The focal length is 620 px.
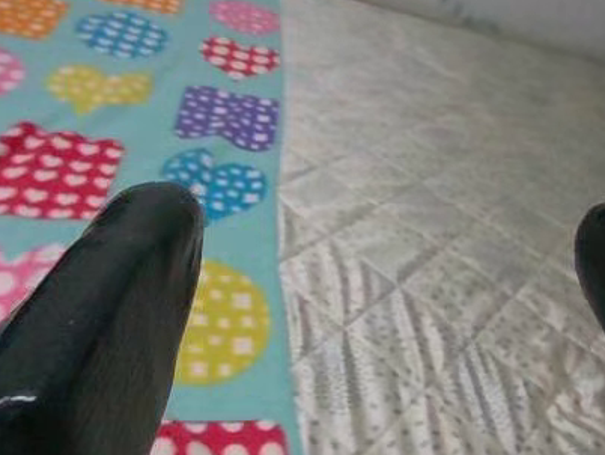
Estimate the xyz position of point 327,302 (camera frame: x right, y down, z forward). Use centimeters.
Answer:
(2.5, 7.3, 62.0)

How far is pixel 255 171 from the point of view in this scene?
74.6 centimetres

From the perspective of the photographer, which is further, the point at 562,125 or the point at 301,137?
the point at 562,125

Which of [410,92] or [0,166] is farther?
[410,92]

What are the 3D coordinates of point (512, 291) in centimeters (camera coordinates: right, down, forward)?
(24.3, 7.4, 69.8)

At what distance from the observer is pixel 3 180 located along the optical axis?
628 millimetres

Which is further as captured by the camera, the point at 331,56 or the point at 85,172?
the point at 331,56

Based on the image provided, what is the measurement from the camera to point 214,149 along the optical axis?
2.478 ft

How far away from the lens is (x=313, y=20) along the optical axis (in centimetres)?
115.9

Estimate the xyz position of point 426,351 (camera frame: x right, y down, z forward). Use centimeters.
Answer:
(12.2, 12.1, 60.3)

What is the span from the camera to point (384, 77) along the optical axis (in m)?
1.053

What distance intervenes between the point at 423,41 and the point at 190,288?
1.230 metres

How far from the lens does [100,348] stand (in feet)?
0.219

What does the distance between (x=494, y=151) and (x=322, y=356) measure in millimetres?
529

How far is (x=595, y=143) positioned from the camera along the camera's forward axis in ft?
3.504

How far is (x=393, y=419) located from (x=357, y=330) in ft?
0.314

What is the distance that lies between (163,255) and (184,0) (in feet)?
3.492

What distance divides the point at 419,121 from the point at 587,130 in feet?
1.265

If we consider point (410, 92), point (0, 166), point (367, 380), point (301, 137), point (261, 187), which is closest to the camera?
point (367, 380)

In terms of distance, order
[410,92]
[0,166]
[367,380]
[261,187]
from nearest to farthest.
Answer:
[367,380]
[0,166]
[261,187]
[410,92]

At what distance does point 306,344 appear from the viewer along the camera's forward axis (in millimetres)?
576

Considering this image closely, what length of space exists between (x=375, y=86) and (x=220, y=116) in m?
0.318

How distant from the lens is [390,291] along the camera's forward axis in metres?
0.652
